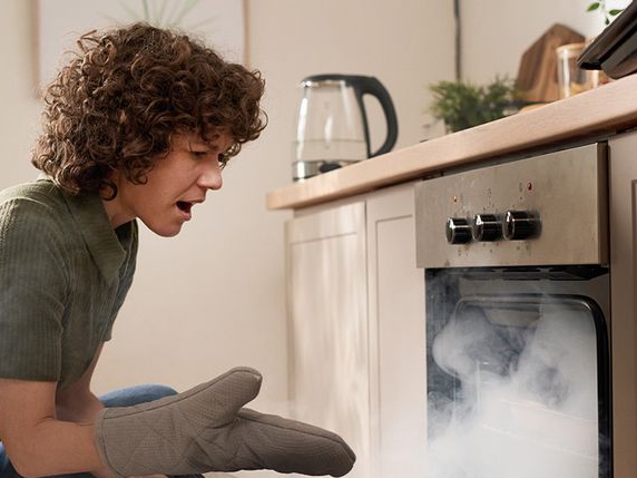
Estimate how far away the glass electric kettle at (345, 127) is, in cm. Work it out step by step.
Endpoints: (316, 74), (316, 176)
Physical span ≈ 23.7 cm
Span in pixels = 176 - 74 = 102 px
Focal length ≈ 1180 px
Depth = focal length * physical span / span in pixels = 1180 * 23.7 / 102 = 274.2 cm
